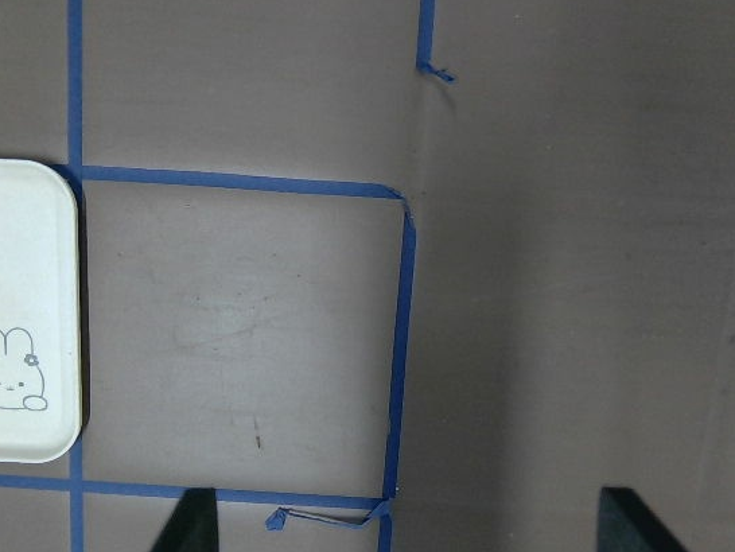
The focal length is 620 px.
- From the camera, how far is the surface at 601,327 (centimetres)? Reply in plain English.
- Relative to the camera, the surface at 601,327 sits at a depth of 45.9 cm.
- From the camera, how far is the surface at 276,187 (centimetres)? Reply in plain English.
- Relative to the camera, the surface at 276,187 sits at a depth of 44.3 cm.
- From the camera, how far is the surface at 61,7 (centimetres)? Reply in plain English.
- Relative to the camera, the surface at 61,7 sits at a depth of 42.3 cm.
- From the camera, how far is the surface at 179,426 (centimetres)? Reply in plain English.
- Relative to the camera, the surface at 179,426 sits at a depth of 47.0 cm.
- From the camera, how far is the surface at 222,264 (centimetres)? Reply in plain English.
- Relative to the camera, the surface at 222,264 sits at a depth of 45.1 cm.
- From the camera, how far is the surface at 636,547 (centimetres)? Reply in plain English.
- Relative to the camera, the surface at 636,547 sits at a depth of 12.5 cm.
